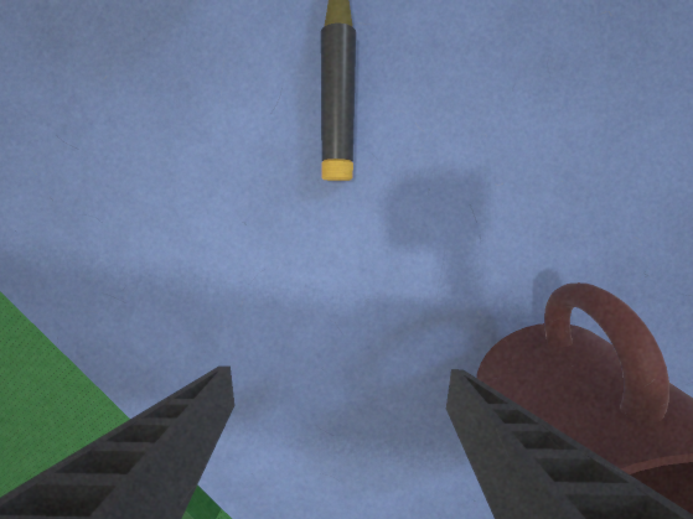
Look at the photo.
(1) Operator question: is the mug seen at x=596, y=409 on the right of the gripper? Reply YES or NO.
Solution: YES
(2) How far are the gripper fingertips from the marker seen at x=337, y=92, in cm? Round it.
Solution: That's about 13 cm.
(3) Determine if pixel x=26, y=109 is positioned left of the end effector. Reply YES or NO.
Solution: YES
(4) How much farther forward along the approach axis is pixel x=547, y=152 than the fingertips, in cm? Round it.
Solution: Pixel x=547, y=152: 7 cm.
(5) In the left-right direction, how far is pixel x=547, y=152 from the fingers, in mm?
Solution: Should be 97 mm right.
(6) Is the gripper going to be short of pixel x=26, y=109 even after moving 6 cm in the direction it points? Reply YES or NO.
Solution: YES
